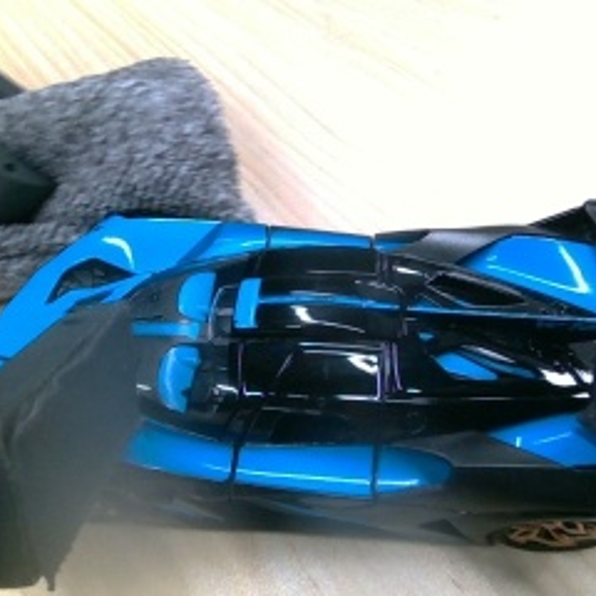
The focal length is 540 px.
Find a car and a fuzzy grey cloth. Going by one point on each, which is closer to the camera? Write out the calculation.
Car: pixel (363, 366), depth ~ 9.5 cm
Fuzzy grey cloth: pixel (120, 130), depth ~ 13.7 cm
Compare the depths: 9.5 < 13.7
Closer to the camera: car
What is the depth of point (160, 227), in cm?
12.6
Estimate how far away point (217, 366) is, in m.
0.100
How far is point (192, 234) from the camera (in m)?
0.125
